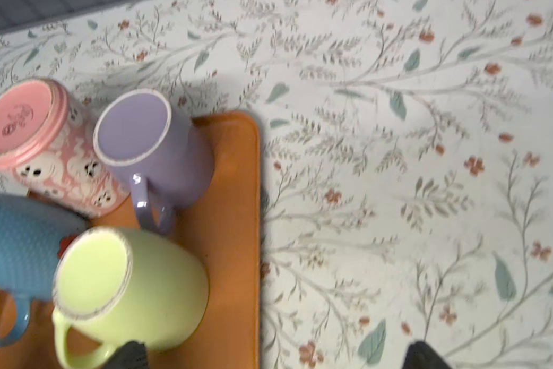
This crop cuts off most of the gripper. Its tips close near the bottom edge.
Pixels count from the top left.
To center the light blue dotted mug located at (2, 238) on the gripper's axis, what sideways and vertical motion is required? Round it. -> Aligning the claw with the light blue dotted mug located at (2, 238) in the gripper's own frame takes 21 centimeters to the left and 9 centimeters down.
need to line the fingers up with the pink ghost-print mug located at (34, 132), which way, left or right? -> Easy: left.
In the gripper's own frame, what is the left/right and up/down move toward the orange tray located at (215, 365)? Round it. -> 5 centimeters to the left and 18 centimeters down in the gripper's frame.
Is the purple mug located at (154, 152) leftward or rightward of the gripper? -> Left, judging by the image.
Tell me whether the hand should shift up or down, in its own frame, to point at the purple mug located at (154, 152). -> For pointing at the purple mug located at (154, 152), the required vertical shift in gripper coordinates is down.
